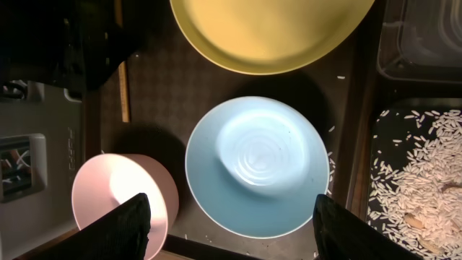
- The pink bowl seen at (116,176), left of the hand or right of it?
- Left
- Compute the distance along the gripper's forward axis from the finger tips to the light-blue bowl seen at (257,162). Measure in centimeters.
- 13.1 cm
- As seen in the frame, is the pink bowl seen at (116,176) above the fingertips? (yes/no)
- Yes
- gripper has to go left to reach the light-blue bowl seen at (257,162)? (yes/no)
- No
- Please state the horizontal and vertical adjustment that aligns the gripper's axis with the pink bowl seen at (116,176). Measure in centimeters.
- Left by 14.0 cm / down by 10.2 cm
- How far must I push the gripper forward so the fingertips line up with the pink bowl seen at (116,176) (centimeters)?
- 16.5 cm
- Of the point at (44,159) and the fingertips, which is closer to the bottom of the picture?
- The fingertips
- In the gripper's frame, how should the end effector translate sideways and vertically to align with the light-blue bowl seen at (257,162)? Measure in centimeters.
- Right by 2.8 cm / down by 5.8 cm
